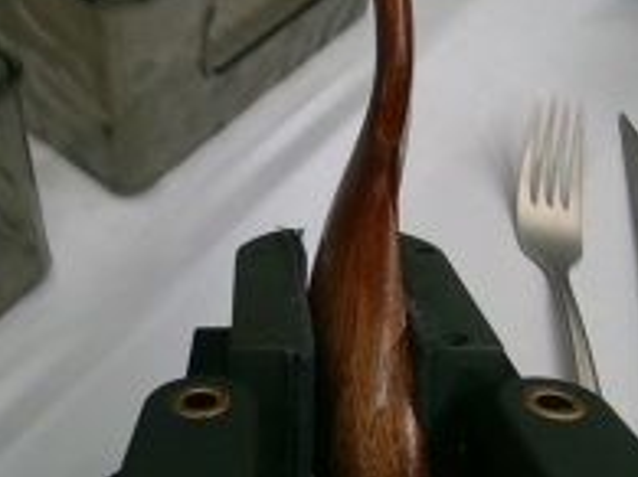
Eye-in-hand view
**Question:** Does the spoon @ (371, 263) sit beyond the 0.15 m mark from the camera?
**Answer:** no

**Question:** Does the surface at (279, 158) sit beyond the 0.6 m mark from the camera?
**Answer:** no

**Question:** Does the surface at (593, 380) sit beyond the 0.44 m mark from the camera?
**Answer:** no

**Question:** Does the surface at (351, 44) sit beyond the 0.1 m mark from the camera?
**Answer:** yes

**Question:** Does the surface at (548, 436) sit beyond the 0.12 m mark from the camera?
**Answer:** no

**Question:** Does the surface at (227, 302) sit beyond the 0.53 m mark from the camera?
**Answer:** no

